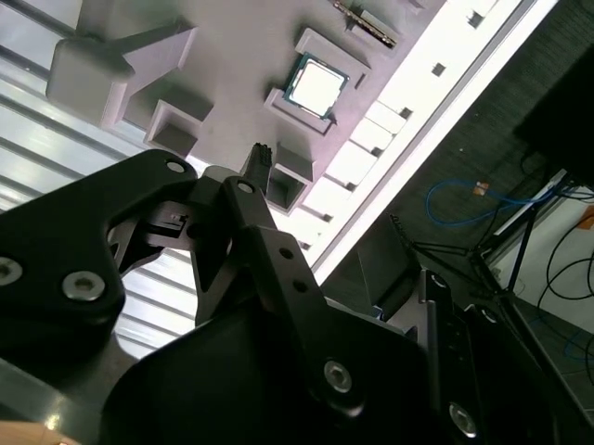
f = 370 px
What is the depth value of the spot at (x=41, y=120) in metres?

roughly 0.31 metres

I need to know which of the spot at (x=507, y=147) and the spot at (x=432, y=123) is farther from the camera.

the spot at (x=507, y=147)

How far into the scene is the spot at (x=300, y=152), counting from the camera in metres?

roughly 0.32 metres

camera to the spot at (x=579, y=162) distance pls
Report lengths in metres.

roughly 0.93 metres

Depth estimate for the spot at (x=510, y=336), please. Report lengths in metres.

roughly 0.11 metres

